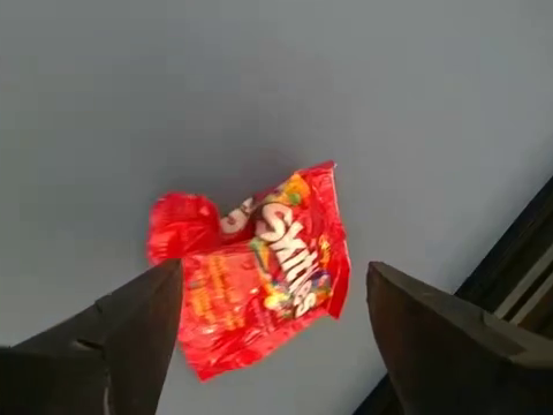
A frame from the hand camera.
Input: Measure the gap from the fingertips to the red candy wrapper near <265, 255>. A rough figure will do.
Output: 9 mm.
